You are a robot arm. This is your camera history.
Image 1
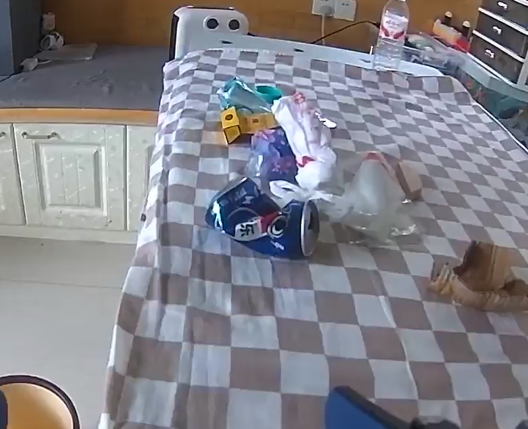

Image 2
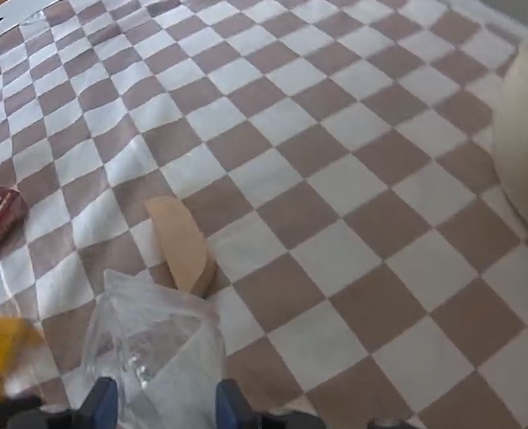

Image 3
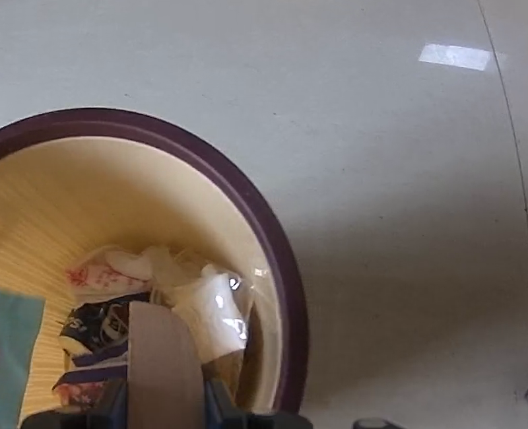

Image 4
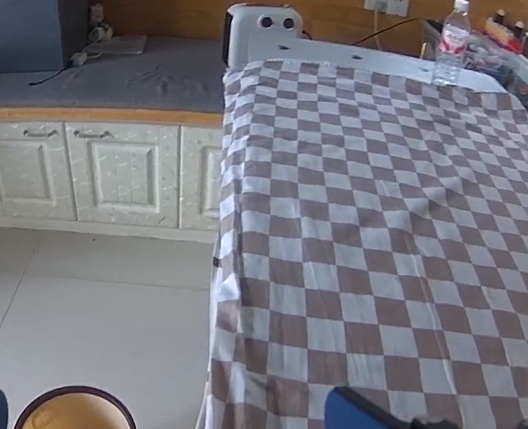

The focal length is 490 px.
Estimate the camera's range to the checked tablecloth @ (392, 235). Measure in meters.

0.598 m

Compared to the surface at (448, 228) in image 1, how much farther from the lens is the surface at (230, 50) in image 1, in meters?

0.421 m

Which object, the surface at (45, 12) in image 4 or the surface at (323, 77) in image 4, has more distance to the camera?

the surface at (45, 12) in image 4

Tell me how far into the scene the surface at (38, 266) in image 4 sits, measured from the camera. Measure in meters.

1.470 m

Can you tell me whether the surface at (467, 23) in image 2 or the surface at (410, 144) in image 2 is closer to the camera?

the surface at (410, 144) in image 2

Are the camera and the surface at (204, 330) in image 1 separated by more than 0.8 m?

no

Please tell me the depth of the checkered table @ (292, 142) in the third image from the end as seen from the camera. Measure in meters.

0.340 m

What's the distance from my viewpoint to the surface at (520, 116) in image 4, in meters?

0.990 m

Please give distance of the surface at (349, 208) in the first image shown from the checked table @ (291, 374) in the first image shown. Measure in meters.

0.229 m

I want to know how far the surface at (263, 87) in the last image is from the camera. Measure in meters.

0.906 m

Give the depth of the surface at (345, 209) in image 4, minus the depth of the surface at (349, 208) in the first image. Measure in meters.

0.096 m

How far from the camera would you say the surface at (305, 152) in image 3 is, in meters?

0.524 m

